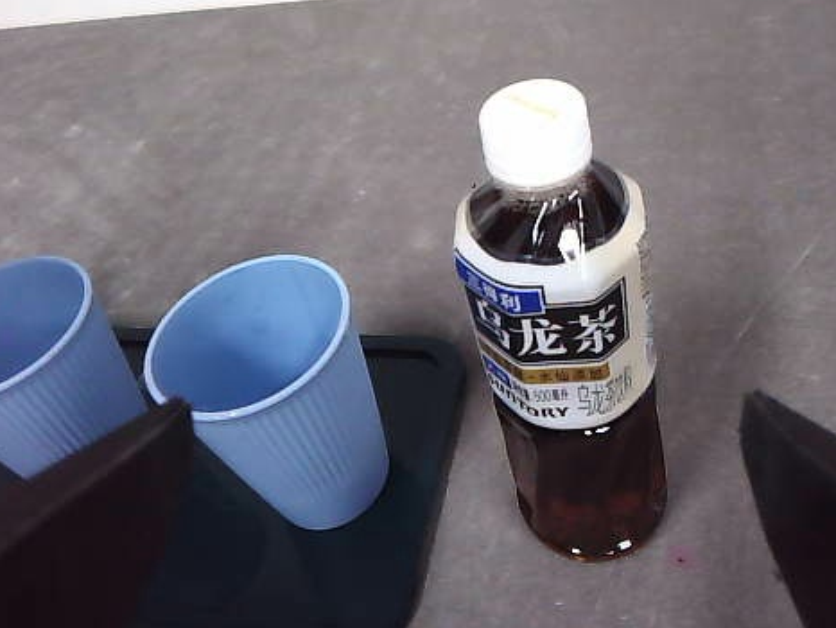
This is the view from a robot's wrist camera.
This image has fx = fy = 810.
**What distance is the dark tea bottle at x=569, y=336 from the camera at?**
23.7cm

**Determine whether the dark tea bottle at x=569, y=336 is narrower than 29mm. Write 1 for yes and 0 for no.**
0

